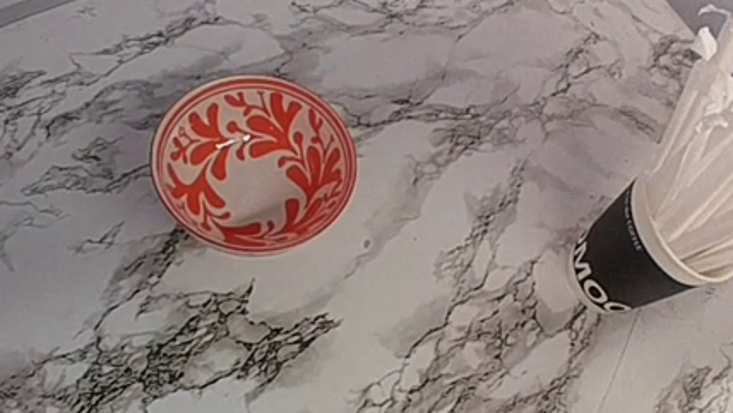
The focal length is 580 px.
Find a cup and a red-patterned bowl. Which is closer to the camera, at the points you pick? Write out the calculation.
Cup: at (624, 268), depth ≈ 32.6 cm
Red-patterned bowl: at (250, 155), depth ≈ 36.3 cm
Depths: 32.6 < 36.3
Closer: cup
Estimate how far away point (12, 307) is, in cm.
31.5
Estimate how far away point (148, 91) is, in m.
0.388
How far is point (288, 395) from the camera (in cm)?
32.7
